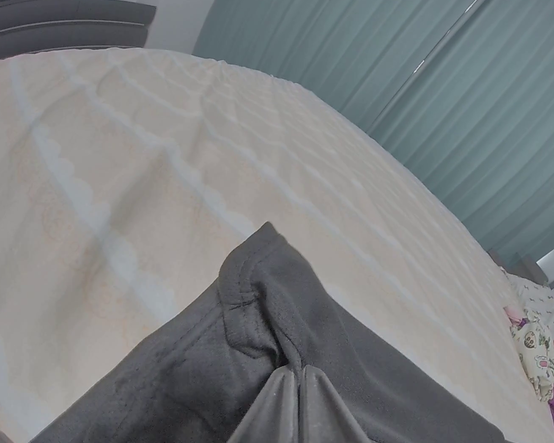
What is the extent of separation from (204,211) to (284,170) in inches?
4.54

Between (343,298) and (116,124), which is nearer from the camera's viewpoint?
(343,298)

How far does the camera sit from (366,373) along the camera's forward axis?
98 mm

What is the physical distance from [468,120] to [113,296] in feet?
5.61

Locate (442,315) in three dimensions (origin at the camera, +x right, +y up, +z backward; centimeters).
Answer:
(19.6, -10.6, -20.0)

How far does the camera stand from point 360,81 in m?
1.25

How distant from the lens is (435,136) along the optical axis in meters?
1.18

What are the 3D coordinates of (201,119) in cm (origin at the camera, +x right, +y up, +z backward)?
(-8.3, 11.4, -23.2)

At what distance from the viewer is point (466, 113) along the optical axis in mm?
1021

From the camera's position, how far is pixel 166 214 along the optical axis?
0.417 ft

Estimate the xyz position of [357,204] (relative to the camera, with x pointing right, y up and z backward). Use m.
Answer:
(0.104, 0.024, -0.277)

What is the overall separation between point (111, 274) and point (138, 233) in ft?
0.09

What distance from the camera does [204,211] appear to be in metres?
0.14

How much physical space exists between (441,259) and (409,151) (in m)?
1.25

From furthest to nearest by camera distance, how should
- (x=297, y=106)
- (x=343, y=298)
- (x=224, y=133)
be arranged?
(x=297, y=106) → (x=224, y=133) → (x=343, y=298)

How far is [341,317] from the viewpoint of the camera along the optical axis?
121 mm

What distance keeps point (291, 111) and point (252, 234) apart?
16.78 inches

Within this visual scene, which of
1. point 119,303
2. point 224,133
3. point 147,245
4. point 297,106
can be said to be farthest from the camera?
point 297,106

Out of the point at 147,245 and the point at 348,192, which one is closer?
the point at 147,245

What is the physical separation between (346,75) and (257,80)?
1030 millimetres

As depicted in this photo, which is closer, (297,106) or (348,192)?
(348,192)

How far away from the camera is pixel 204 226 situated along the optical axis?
135mm

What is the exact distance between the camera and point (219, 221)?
14.3 cm
